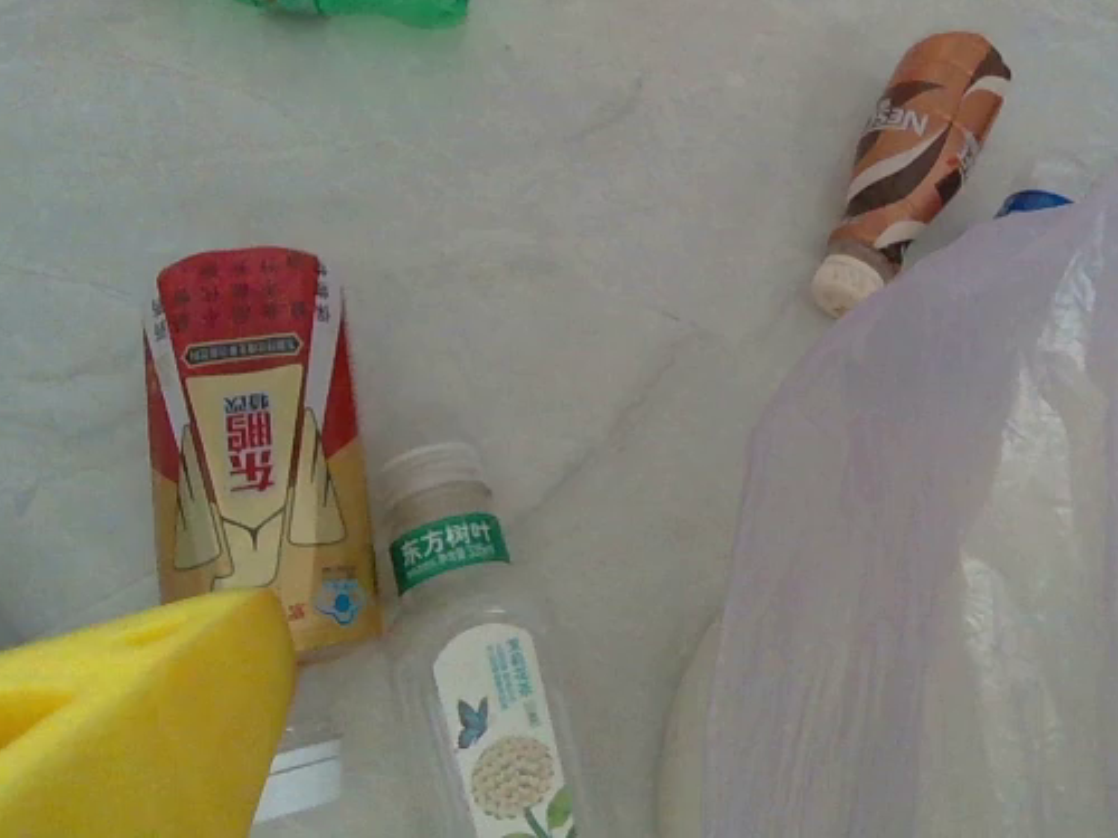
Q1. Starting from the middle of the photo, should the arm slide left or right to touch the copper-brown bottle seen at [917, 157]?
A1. right

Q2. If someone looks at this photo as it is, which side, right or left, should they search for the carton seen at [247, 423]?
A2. left

